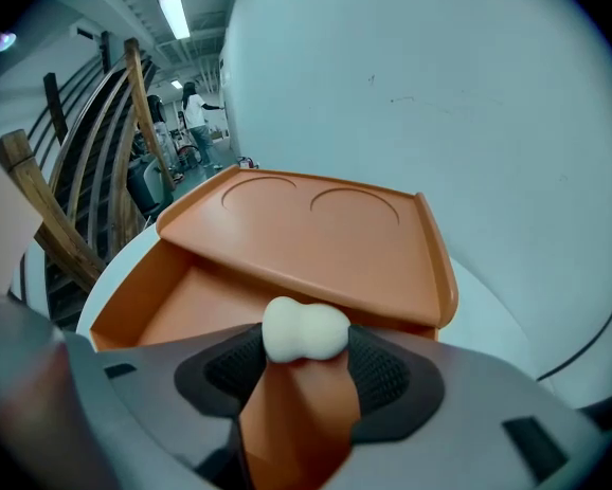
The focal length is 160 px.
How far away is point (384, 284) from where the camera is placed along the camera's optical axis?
0.094 metres

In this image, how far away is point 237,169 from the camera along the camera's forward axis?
202mm

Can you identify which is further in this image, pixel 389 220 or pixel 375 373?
pixel 389 220

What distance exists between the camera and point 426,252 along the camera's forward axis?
0.110 m

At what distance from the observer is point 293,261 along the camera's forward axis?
0.106 meters

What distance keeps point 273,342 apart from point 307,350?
0.021 metres

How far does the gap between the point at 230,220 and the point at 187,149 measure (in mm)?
4037

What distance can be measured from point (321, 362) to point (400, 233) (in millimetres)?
125

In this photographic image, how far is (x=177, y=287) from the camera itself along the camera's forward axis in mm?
150

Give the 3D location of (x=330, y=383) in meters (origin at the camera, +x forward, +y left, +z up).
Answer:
(0.100, -0.020, -0.108)

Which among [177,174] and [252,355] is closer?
[252,355]

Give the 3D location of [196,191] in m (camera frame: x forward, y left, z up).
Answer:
(0.152, 0.122, 0.060)

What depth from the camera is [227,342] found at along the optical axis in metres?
0.064

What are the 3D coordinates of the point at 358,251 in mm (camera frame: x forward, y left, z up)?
(112, -38, -5)

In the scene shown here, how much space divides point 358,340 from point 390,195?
153 millimetres

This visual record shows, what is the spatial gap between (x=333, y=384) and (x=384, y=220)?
0.144 meters

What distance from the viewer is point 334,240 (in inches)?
4.68

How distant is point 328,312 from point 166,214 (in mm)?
171

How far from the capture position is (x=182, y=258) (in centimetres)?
15.3

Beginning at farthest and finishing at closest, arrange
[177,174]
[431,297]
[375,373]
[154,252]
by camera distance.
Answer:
[177,174] → [154,252] → [431,297] → [375,373]

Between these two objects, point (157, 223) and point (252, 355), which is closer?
point (252, 355)

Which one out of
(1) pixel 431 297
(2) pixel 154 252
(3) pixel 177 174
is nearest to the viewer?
(1) pixel 431 297

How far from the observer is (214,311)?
0.449 feet
